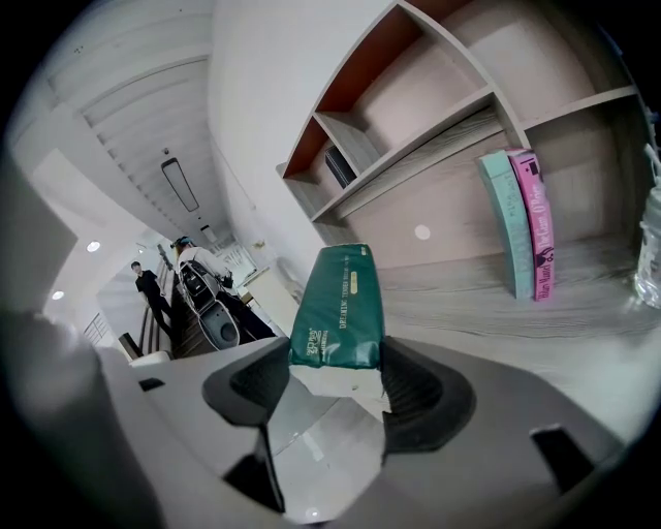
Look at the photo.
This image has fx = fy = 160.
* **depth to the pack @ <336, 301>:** 8.7 centimeters
